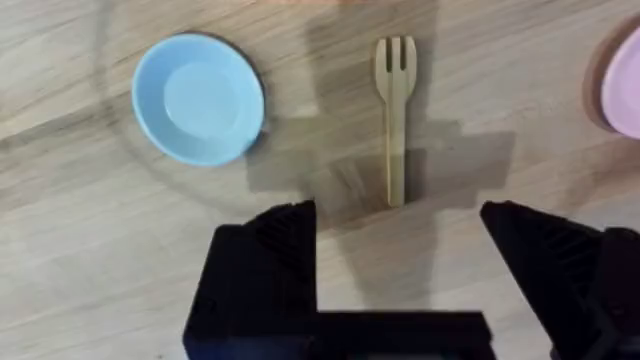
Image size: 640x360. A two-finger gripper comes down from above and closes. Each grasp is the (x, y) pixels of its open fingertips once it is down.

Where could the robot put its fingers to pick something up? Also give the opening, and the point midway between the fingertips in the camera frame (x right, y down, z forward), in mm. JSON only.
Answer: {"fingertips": [[150, 39], [250, 154]], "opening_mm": 90, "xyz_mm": [-72, -52, 230]}

